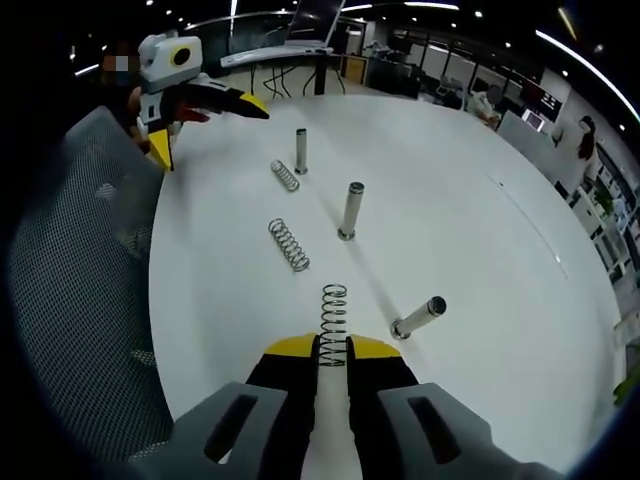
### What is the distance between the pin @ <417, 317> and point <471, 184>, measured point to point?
About 11.8in.

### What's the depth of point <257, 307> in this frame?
I'd say 6.0in.

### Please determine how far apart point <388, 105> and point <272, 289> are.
Approximately 24.0in.

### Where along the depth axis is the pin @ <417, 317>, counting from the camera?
4.7in from the camera.

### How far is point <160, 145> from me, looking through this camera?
I'd say 5.3in.

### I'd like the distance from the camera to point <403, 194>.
It's roughly 9.8in from the lens.

